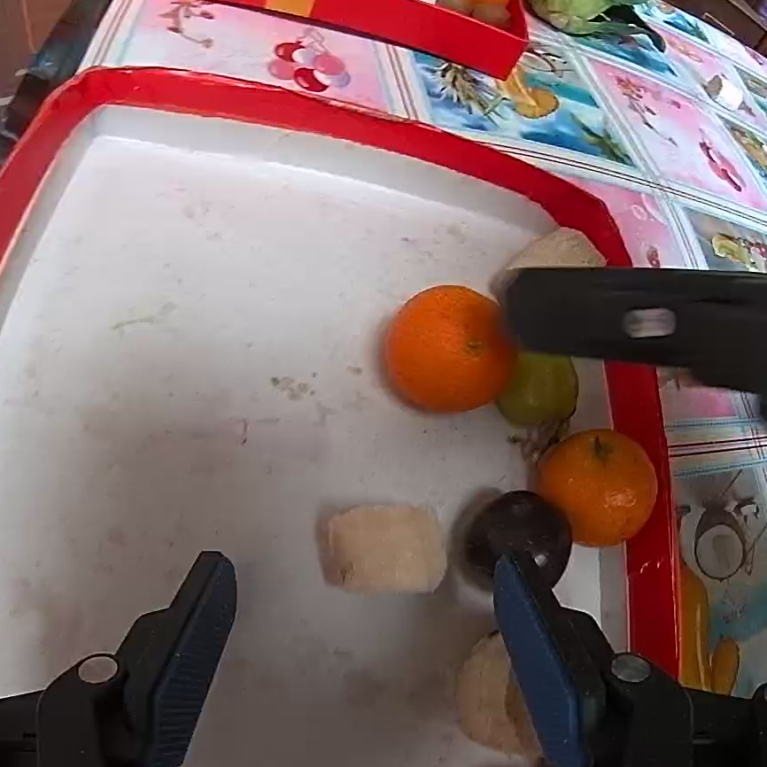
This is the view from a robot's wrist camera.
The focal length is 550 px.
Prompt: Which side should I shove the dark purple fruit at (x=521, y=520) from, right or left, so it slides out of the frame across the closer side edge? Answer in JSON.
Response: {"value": "left"}

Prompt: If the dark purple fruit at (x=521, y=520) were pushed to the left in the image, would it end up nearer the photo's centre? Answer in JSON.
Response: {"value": "yes"}

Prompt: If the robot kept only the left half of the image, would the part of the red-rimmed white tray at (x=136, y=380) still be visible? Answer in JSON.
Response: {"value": "yes"}

